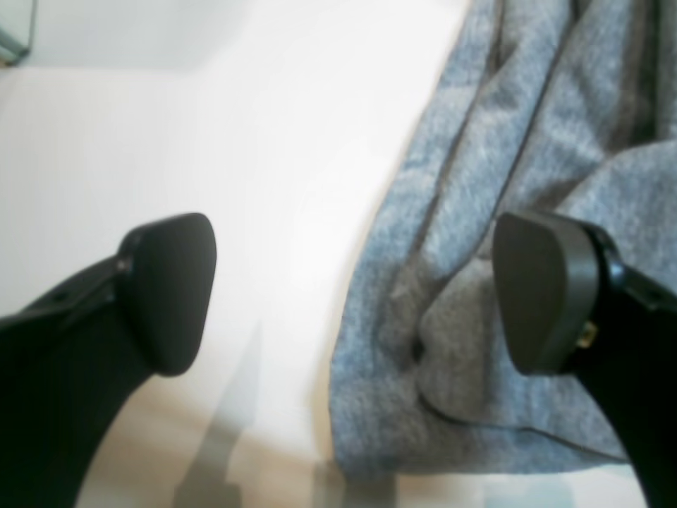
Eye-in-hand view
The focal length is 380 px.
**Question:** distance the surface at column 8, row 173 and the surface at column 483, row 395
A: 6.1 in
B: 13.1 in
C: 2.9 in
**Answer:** B

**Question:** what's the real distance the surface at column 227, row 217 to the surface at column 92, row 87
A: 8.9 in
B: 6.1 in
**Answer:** B

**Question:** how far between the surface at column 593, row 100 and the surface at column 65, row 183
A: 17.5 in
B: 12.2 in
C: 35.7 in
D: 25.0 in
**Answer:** B

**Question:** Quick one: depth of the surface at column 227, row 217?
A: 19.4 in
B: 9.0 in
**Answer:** B

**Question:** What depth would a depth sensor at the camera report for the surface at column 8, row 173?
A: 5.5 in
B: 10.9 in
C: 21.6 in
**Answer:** B

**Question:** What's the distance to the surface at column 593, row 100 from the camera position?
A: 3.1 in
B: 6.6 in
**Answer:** B

